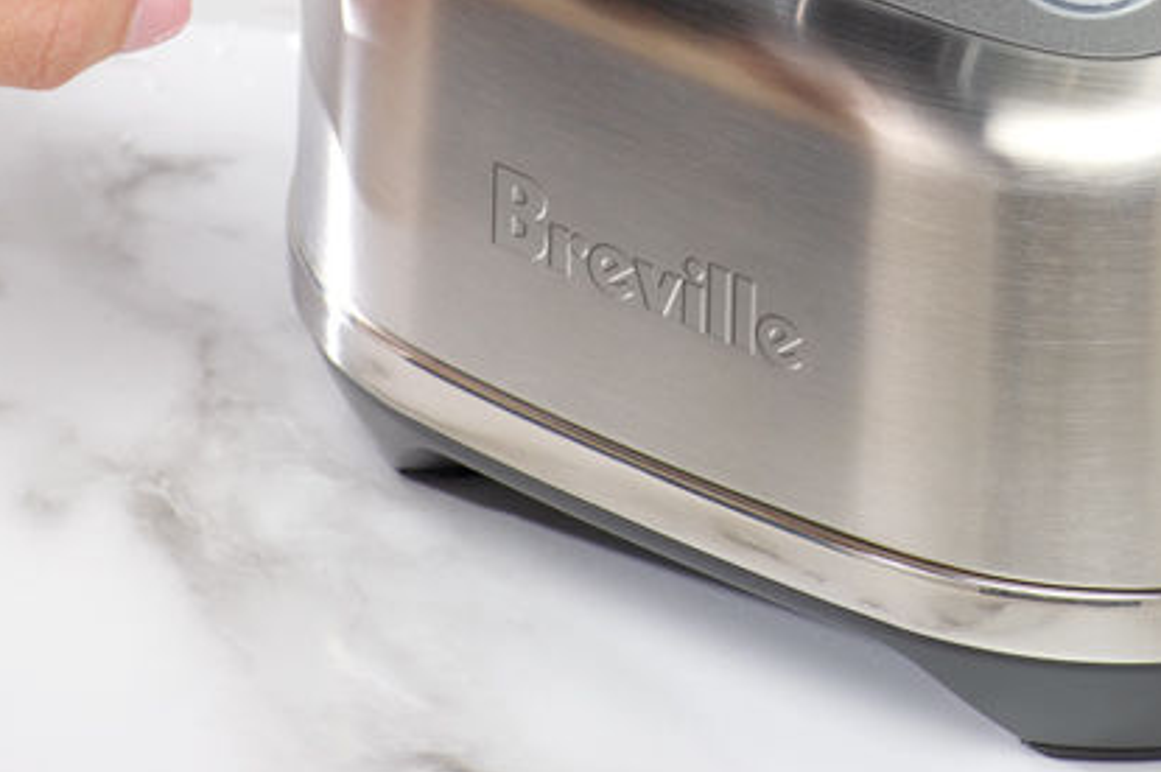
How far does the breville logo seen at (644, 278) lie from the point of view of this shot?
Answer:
29.8 inches
